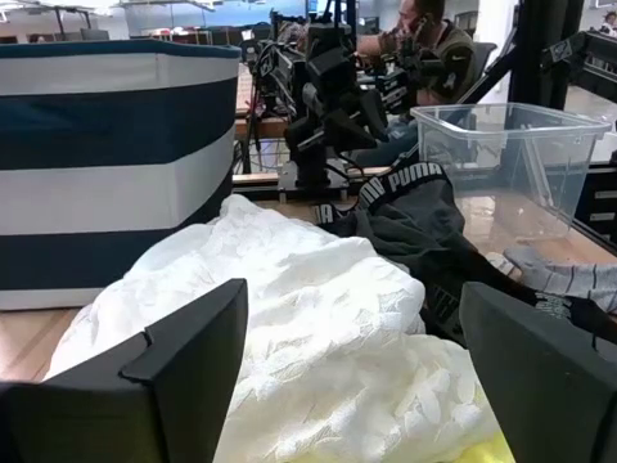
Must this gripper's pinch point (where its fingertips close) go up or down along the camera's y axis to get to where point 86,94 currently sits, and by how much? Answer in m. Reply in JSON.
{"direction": "up", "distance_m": 0.137}

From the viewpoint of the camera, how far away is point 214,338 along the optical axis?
80 millimetres

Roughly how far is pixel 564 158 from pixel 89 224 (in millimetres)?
559

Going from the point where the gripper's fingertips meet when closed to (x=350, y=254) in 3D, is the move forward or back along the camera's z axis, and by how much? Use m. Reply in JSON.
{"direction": "forward", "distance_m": 0.186}

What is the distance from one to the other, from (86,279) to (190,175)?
0.161m

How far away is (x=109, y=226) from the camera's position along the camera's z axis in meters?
0.427

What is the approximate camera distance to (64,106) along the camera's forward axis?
1.189ft

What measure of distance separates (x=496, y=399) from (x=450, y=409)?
0.524 feet

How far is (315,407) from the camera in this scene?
21.9 cm

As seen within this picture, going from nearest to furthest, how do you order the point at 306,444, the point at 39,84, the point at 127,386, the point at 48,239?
the point at 127,386 < the point at 306,444 < the point at 39,84 < the point at 48,239

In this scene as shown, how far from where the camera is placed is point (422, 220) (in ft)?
1.625

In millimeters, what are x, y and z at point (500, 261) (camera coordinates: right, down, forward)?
(226, 36, 480)

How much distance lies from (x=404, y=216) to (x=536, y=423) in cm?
45.0

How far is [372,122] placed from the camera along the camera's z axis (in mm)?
548

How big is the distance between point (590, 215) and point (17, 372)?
3.059 ft

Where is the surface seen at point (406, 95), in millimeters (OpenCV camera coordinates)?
(147, -202, 616)

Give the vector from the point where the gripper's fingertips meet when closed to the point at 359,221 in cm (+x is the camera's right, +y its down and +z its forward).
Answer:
(5.1, -3.2, 41.8)

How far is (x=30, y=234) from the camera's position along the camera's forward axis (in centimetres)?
42.9

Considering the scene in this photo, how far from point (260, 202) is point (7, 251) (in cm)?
44.9

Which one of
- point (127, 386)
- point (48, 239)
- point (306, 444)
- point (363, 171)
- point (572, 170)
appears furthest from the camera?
point (363, 171)

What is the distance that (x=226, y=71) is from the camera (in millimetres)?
525

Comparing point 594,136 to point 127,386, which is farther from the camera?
point 594,136

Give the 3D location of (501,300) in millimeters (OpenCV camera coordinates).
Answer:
(43, 15, 91)

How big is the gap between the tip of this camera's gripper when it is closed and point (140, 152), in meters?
0.339

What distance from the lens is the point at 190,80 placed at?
0.410 meters

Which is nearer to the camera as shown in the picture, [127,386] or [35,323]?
[127,386]

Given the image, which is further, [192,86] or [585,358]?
[192,86]
